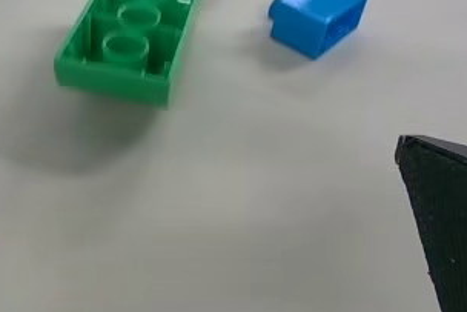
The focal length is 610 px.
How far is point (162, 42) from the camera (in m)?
0.174
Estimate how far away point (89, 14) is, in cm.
17.8
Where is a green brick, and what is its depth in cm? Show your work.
Location: (123, 49)
Endpoints: (81, 14), (187, 42)
Span in pixels = sqrt((187 - 81)^2 + (42 - 14)^2) = 110 px
Actual span ≈ 3.2 cm
Distance from the camera = focal length * actual span / span in pixels = 610 * 3.2 / 110 = 17.7 cm
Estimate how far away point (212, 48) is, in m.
0.208
